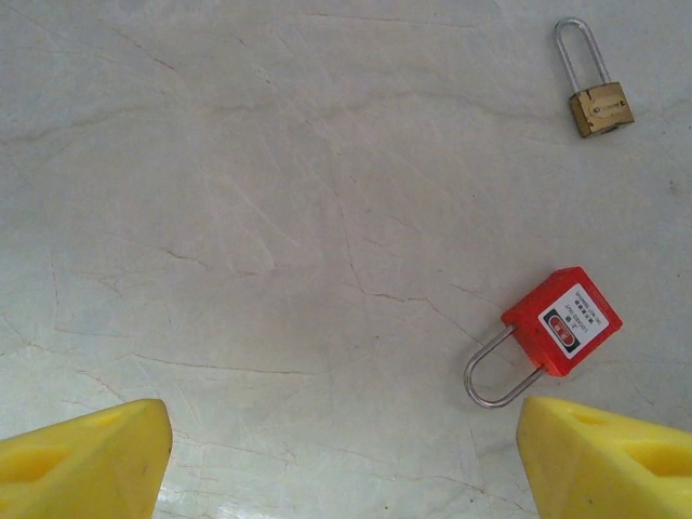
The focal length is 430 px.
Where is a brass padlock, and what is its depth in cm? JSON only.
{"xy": [599, 107], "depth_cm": 24.0}
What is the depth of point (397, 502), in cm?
21.4
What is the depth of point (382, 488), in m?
0.21
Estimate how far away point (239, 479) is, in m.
0.21
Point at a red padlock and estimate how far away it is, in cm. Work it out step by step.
Pixel: (566, 318)
Endpoints: (508, 310), (560, 375)
Size in the image = √((560 - 508)² + (375 - 310)²) = 83 px
Actual size ≈ 4.0 cm
Depth = focal length × actual size / size in the image = 430 × 4.0 / 83 = 20.7 cm
